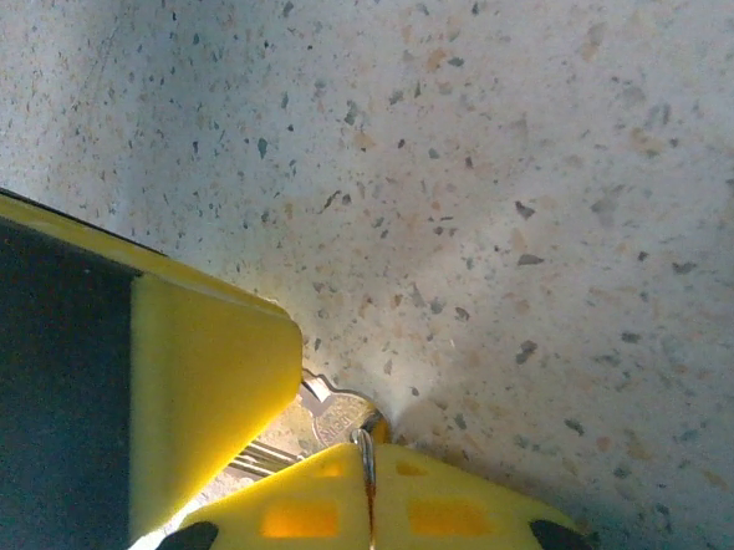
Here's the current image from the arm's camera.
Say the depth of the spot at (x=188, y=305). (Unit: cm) 6.4
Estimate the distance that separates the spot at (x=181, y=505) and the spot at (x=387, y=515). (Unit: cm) 2.8
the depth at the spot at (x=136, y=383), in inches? 2.3
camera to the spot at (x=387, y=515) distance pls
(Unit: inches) 2.5
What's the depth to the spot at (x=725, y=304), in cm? 5.9
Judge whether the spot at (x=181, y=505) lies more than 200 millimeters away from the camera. no
